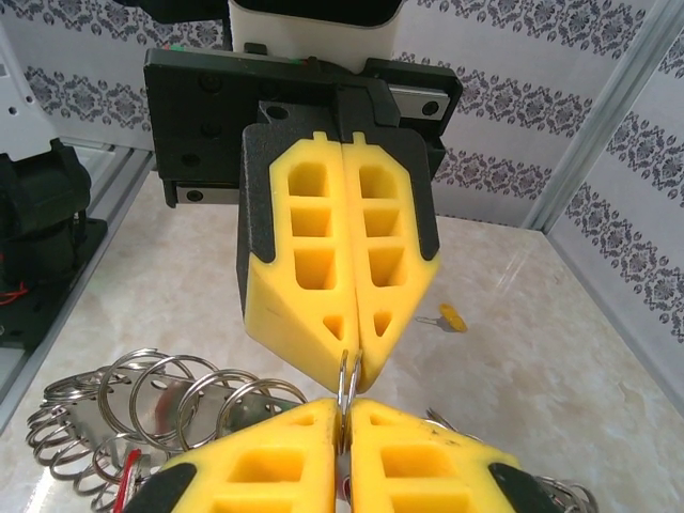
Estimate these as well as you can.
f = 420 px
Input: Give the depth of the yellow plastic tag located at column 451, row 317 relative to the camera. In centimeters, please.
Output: Depth: 54.4 centimeters.
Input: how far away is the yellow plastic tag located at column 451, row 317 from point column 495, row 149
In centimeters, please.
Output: Best guess: 37.3 centimeters.
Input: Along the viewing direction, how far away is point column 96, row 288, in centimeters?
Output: It's 45.3 centimeters away.
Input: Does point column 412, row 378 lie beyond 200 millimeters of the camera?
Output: yep
